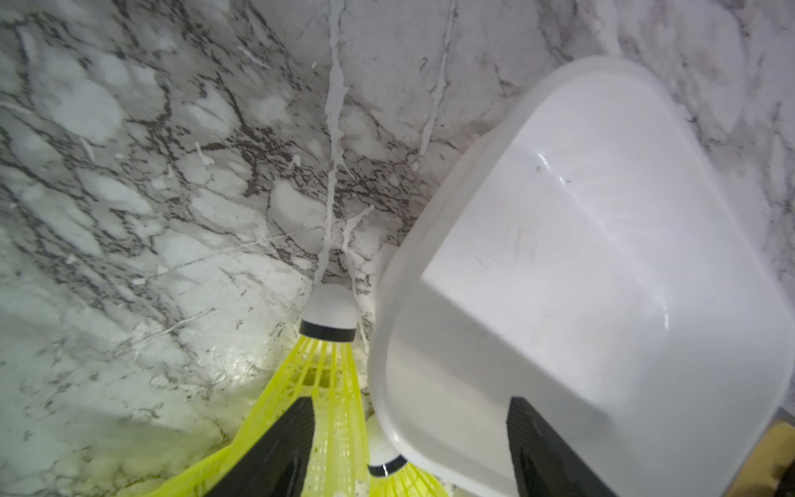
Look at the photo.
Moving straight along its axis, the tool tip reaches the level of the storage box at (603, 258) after 10.2cm.
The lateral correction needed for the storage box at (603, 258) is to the right.
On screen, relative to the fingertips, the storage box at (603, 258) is higher.
